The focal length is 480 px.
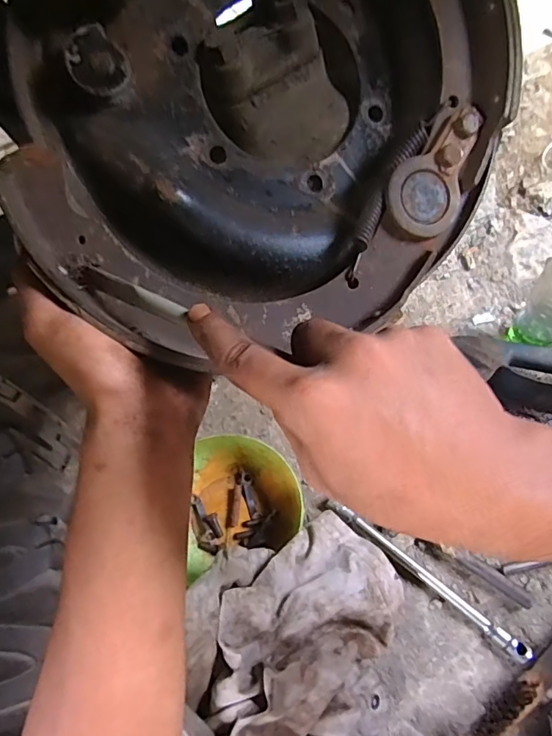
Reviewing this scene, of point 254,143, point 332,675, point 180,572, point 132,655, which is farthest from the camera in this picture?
point 332,675

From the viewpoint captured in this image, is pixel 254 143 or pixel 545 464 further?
pixel 254 143

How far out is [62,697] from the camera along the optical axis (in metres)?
0.234

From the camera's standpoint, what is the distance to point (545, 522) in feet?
0.559

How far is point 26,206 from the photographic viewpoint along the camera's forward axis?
268 millimetres

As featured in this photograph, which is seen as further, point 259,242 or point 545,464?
point 259,242

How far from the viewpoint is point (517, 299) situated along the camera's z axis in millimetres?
751

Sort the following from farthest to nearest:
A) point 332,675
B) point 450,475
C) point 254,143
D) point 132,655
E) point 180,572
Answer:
1. point 332,675
2. point 254,143
3. point 180,572
4. point 132,655
5. point 450,475

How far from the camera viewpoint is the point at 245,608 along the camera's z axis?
1.593 ft

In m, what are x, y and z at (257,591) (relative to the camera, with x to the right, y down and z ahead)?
(-0.018, 0.233, 0.485)

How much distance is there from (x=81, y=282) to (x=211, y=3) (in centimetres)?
16.8

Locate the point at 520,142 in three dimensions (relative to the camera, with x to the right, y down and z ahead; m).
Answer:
(0.462, -0.417, 0.899)

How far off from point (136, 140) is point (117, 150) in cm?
1.1

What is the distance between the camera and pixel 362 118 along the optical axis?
11.88 inches

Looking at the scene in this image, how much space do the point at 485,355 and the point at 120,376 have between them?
0.529 meters

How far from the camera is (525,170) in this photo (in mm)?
882

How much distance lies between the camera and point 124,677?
0.789 feet

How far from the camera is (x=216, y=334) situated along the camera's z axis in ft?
0.721

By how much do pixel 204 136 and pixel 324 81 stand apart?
0.084 meters

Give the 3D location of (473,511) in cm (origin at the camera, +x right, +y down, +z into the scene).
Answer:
(7.5, 5.4, 17.0)

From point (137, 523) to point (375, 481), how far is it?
141 millimetres

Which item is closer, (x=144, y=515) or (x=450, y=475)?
(x=450, y=475)

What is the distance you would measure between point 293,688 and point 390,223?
42.7cm
